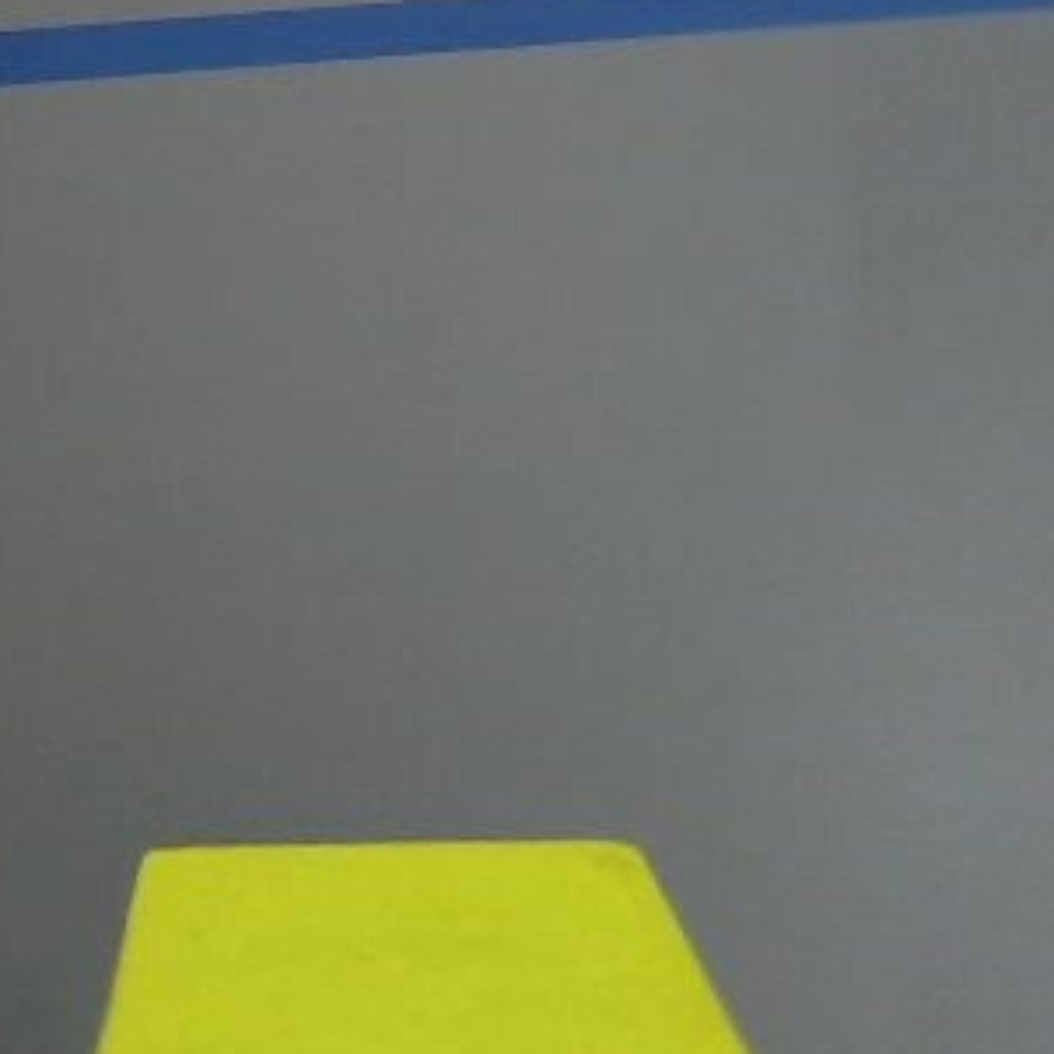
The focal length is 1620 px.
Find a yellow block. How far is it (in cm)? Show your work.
Location: (435, 985)
Edge pixels: (117, 985), (709, 985)
Size in pixels = 709 - 117 = 592 px
Physical size ~ 4.6 cm
Distance from the camera = focal length * physical size / size in pixels = 1620 * 4.6 / 592 = 12.6 cm
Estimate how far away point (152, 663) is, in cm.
29.3
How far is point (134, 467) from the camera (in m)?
0.29
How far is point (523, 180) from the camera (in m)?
0.29
